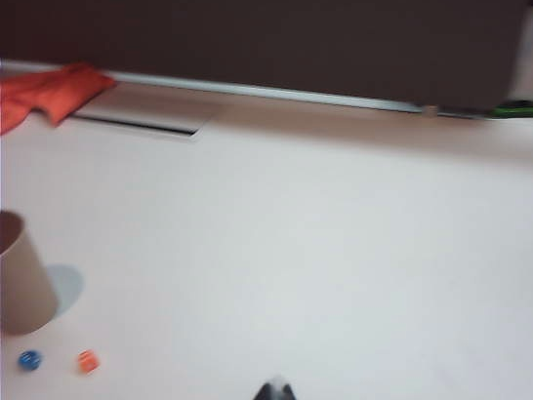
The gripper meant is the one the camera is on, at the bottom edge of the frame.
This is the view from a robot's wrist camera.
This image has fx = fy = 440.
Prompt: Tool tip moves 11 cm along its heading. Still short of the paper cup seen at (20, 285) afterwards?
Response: yes

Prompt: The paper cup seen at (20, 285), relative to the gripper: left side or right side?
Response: left

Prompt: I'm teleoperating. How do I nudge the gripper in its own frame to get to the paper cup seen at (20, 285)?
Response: left by 23.7 cm, down by 15.8 cm, forward by 21.0 cm

